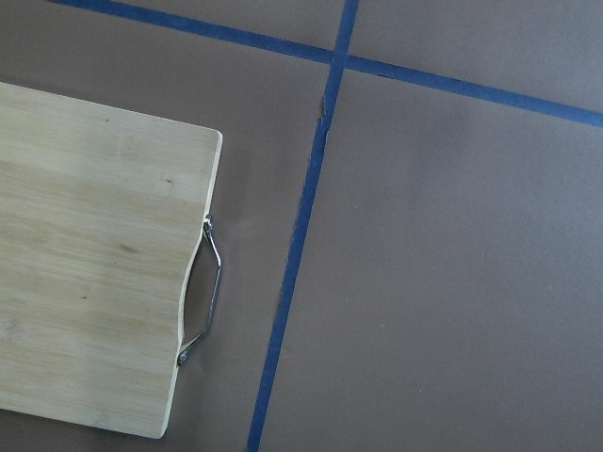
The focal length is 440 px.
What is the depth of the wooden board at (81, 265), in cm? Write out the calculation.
True size ≈ 24.2 cm
Edge pixels: (52, 417), (112, 107)
Apparent size = √((112 − 52)² + (417 − 107)²) = 316 px
Depth = focal length × true size ÷ apparent size = 440 × 24.2 ÷ 316 = 33.7 cm
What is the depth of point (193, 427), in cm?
34.8
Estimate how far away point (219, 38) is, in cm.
32.6
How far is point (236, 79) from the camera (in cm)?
32.8
